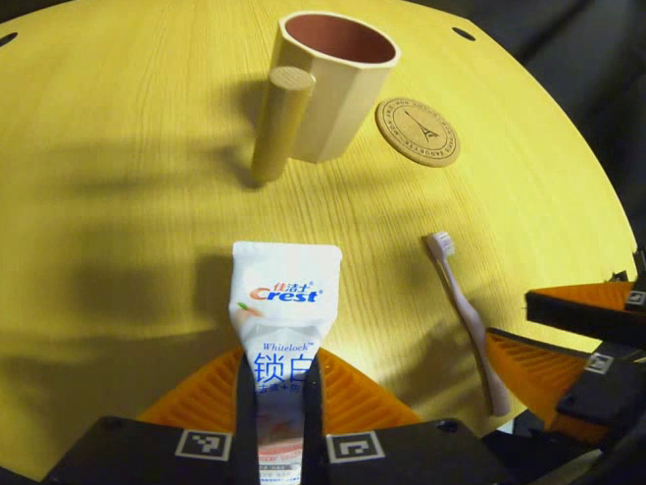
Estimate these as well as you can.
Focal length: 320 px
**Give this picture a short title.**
Gripper holding Crest toothpaste

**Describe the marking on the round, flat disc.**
It has a dark tower design in the middle with a ring of lettering around it.

**What's the depth to point (495, 385)?**
Point (495, 385) sits about 19.5 centimeters away.

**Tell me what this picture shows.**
A gripper with orange fingers holds a white Crest toothpaste tube over a yellowish wooden table with a faceted cup, a round coaster and a pink toothbrush on it.

**For point (349, 157) and the toothpaste seen at (281, 316), whose distance to the camera is larger?**
point (349, 157)

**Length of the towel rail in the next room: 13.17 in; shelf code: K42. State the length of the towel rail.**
13.17 in

**Which is the more distant of point (191, 15) and the cup seen at (336, 85)?**
Point (191, 15) is more distant.

